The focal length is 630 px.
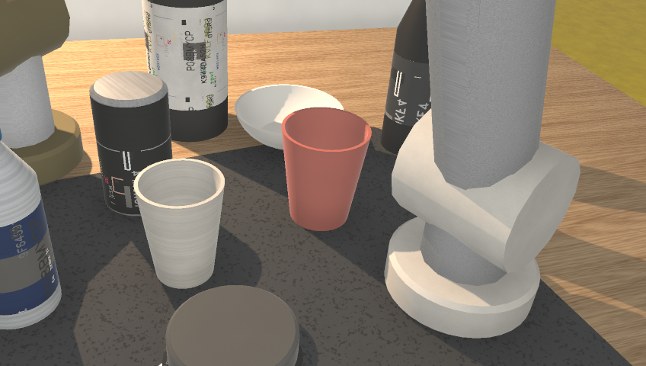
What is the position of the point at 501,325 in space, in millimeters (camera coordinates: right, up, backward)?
(140, -111, -491)

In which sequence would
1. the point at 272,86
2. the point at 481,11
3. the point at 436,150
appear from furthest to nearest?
the point at 272,86
the point at 436,150
the point at 481,11

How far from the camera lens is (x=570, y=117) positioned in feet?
2.76

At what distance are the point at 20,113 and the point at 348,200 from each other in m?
0.32

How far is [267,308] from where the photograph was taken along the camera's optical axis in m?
0.30

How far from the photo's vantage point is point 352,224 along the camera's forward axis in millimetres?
608

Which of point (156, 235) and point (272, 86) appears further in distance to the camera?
point (272, 86)

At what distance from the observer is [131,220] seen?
0.59m

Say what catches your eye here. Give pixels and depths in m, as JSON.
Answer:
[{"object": "can", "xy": [129, 132], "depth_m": 0.538}, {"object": "cup", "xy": [323, 171], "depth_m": 0.547}]

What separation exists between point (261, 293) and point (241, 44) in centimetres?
70.6

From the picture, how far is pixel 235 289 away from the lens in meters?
0.31

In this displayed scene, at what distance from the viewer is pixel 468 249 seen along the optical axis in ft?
1.57

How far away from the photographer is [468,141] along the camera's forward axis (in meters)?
0.41

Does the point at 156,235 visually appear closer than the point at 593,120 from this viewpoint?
Yes

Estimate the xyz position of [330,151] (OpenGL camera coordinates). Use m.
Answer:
(0.006, 0.027, -0.533)

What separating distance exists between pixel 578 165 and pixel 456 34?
0.17 m

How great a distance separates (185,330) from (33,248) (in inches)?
8.46

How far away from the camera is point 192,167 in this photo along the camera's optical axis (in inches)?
20.35
